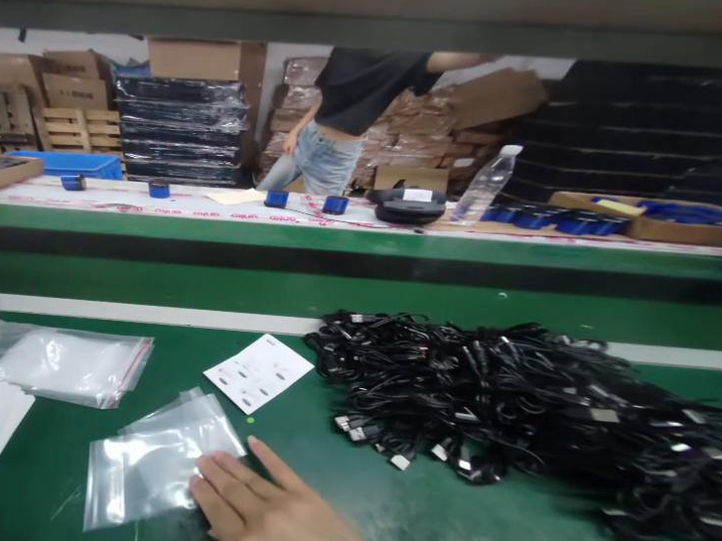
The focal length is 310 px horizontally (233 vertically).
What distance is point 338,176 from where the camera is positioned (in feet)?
5.053

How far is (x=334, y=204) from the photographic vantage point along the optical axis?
2.897ft

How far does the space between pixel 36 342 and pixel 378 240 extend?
0.692 meters

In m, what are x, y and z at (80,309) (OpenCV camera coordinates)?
(-0.349, 0.067, 0.305)

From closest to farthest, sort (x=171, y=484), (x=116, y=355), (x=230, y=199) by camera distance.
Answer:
(x=171, y=484) < (x=116, y=355) < (x=230, y=199)

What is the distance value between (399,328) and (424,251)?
375 mm

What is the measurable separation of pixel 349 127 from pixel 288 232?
73.5cm

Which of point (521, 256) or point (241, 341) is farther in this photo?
point (521, 256)

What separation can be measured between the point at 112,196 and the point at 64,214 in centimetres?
19.3

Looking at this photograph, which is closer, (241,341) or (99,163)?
(241,341)

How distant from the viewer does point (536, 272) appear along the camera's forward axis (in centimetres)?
78.8

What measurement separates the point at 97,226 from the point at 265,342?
1.636ft

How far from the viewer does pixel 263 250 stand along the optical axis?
1.933 ft

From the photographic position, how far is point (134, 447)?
208mm

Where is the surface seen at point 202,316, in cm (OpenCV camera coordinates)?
(-19.6, 8.0, 37.3)

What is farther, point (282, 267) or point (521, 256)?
point (521, 256)

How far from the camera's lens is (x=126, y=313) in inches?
12.88

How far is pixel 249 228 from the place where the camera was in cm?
68.3

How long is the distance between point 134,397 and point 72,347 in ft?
0.337

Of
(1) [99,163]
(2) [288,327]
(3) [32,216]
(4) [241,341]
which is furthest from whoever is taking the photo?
(1) [99,163]

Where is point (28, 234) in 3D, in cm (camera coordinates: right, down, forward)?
(-60.5, -10.2, 41.2)

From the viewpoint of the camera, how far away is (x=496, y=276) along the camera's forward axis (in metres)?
0.733

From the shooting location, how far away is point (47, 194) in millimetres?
602
